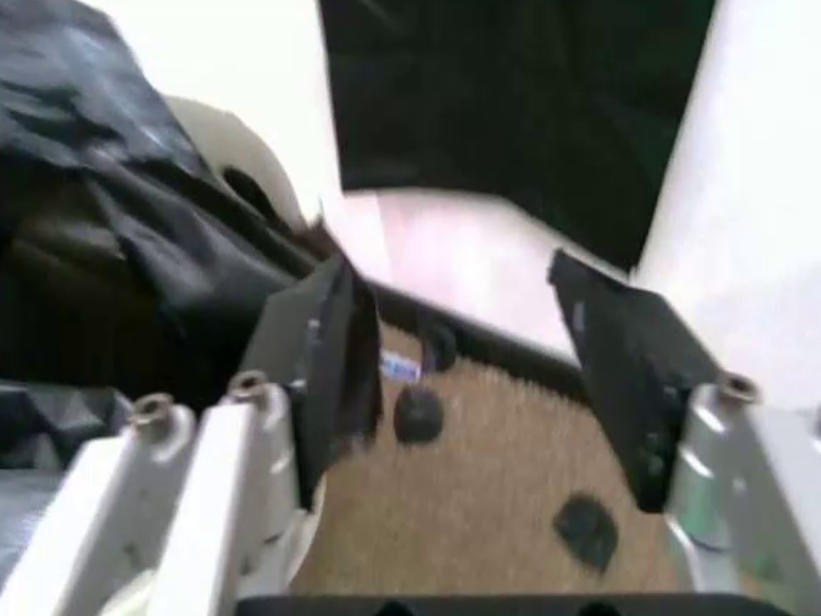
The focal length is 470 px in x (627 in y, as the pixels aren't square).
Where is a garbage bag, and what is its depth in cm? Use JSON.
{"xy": [516, 69], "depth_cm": 37.9}
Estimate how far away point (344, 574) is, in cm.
49.8
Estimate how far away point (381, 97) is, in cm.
44.4
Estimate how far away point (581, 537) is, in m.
0.488
